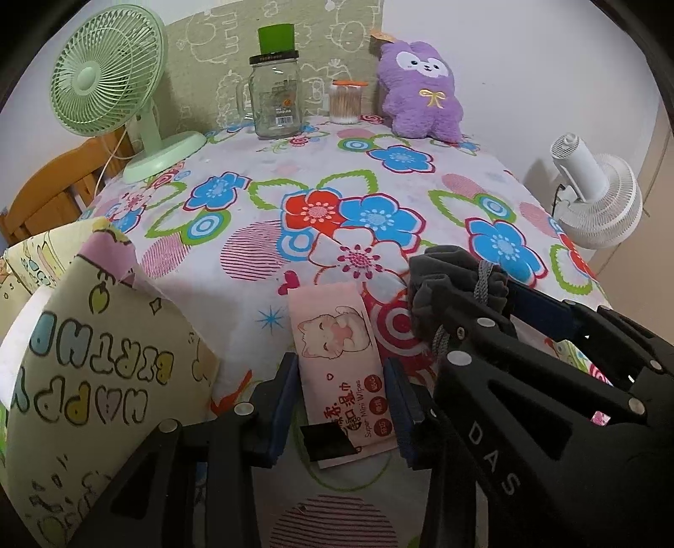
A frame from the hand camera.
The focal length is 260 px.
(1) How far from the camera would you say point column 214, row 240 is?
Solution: 18.9 cm
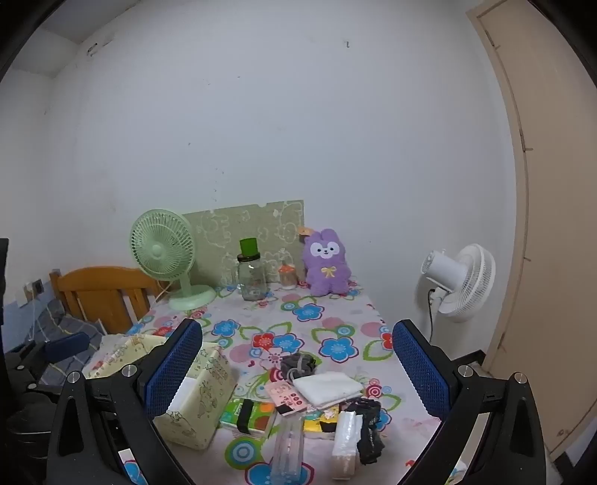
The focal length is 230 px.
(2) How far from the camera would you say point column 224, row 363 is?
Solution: 32.6 cm
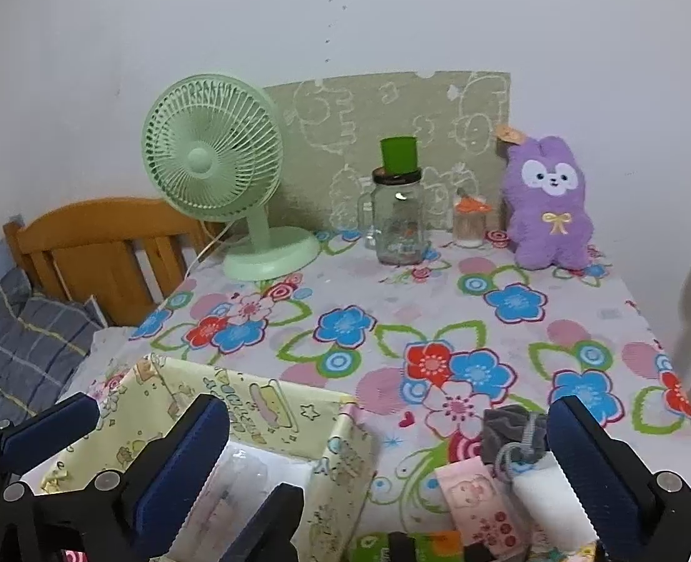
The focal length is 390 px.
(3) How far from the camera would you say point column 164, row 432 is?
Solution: 30.6 cm
